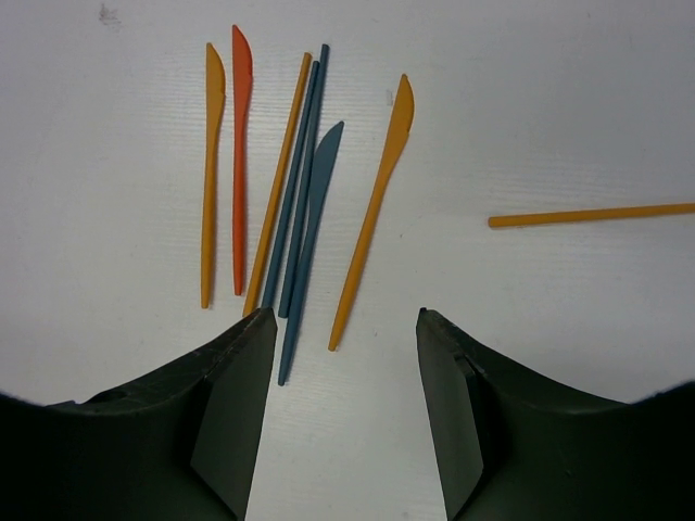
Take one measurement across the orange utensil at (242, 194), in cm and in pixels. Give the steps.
Actual size ≈ 17.5 cm
Edge pixels: (242, 33), (243, 283)
Size in pixels = √((243 − 242)² + (283 − 33)²) = 250 px
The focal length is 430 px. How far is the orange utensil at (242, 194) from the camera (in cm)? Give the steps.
Distance = focal length × actual size / size in pixels = 430 × 17.5 / 250 = 30.1 cm
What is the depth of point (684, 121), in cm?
24.5
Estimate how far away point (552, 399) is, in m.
0.069
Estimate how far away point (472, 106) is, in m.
0.267
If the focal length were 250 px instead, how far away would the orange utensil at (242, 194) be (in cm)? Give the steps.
Distance = focal length × actual size / size in pixels = 250 × 17.5 / 250 = 17.5 cm
